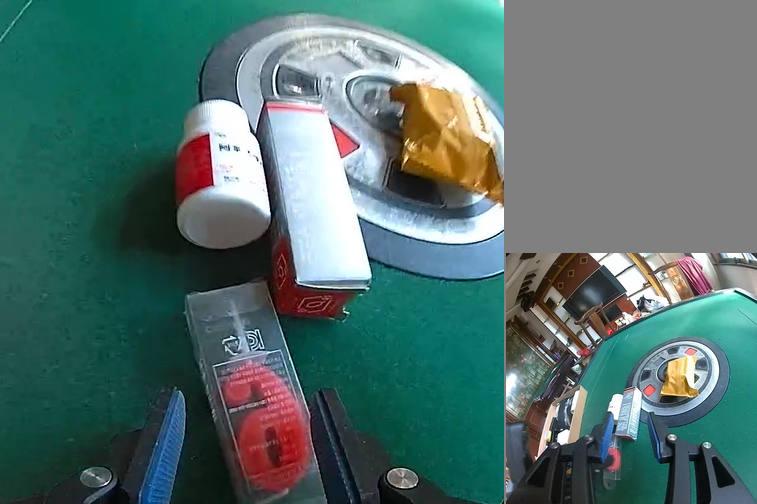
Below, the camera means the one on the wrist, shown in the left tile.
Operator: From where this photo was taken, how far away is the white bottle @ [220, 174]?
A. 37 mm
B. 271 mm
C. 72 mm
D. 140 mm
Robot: D. 140 mm
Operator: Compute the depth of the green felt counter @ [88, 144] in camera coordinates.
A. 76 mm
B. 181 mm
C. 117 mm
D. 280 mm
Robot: B. 181 mm
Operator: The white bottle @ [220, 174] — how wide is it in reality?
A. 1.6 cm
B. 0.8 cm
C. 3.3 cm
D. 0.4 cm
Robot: C. 3.3 cm
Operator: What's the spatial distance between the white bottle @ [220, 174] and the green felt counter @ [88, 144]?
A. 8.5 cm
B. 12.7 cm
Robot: A. 8.5 cm
